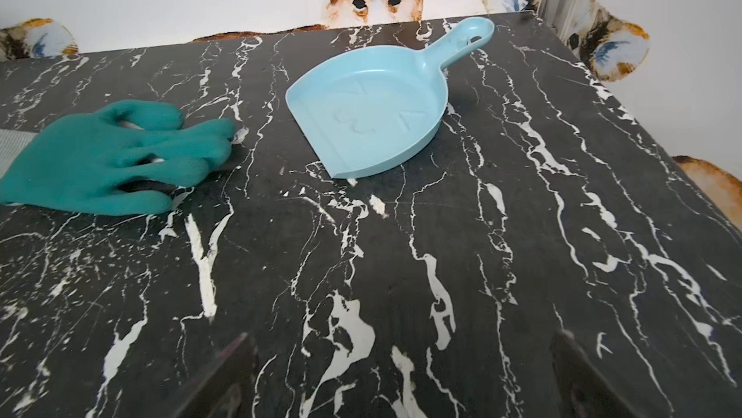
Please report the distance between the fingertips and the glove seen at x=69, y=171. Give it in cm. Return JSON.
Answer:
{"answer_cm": 28.4}
